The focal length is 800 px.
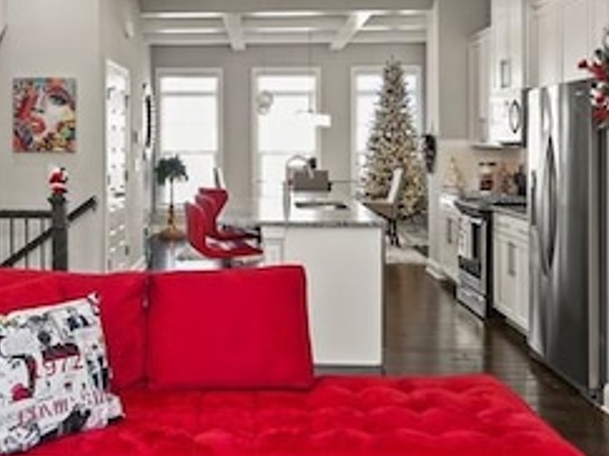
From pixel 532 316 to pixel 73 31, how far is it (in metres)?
4.17

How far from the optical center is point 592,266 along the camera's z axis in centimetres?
459

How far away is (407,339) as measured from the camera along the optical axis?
595 centimetres

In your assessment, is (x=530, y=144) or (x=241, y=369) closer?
(x=241, y=369)

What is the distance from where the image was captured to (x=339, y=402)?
9.70ft

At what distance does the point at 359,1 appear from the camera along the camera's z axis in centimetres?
874

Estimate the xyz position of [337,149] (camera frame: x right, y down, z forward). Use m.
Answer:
(0.48, -1.28, 12.94)

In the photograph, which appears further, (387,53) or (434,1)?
(387,53)

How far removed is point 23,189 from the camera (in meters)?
6.53

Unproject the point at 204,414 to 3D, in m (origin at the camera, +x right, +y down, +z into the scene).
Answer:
(-0.35, 0.63, 2.76)

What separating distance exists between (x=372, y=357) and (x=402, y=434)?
2.48 metres

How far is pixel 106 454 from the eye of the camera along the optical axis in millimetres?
2424

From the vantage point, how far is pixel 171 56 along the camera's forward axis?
41.6ft

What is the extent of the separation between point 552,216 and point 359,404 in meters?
2.51

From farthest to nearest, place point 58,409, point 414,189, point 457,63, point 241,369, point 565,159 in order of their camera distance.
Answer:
point 414,189
point 457,63
point 565,159
point 241,369
point 58,409

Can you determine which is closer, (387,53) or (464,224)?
(464,224)

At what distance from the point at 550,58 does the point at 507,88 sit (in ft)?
2.43

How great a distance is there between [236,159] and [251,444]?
417 inches

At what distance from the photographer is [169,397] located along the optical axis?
294cm

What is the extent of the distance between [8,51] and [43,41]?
1.05 feet

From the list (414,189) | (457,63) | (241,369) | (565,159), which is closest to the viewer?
(241,369)

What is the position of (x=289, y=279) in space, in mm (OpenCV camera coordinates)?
(-69, 193, 3145)

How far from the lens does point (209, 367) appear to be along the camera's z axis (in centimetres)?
305
